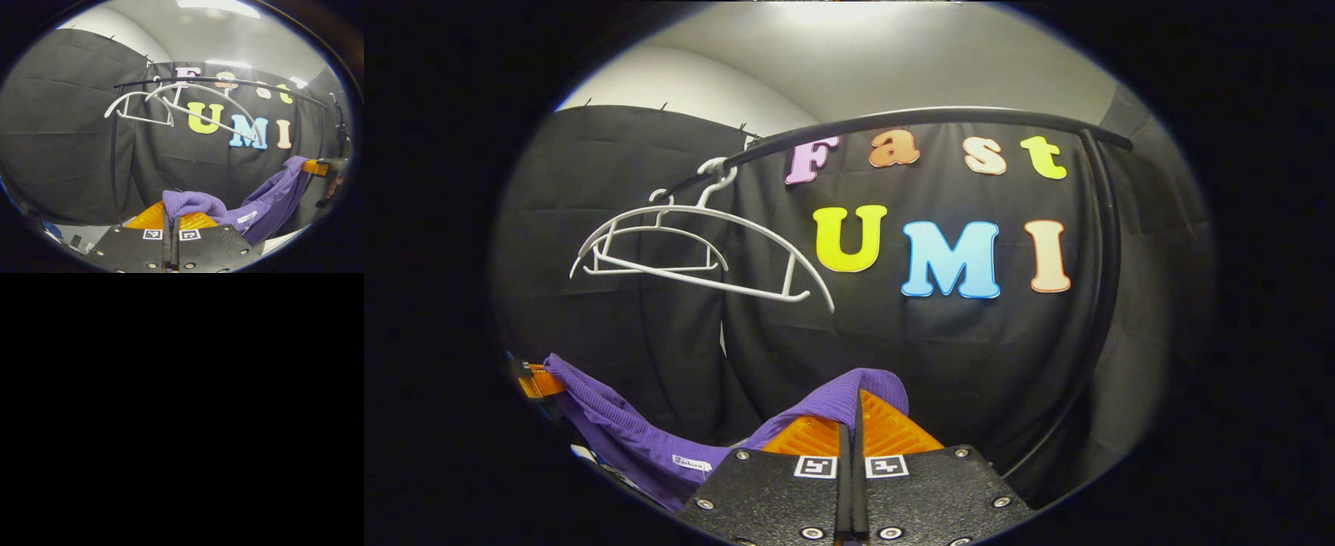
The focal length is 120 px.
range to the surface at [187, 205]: 10 centimeters
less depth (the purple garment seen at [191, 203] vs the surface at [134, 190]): the purple garment seen at [191, 203]
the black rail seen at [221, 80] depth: 35 centimeters
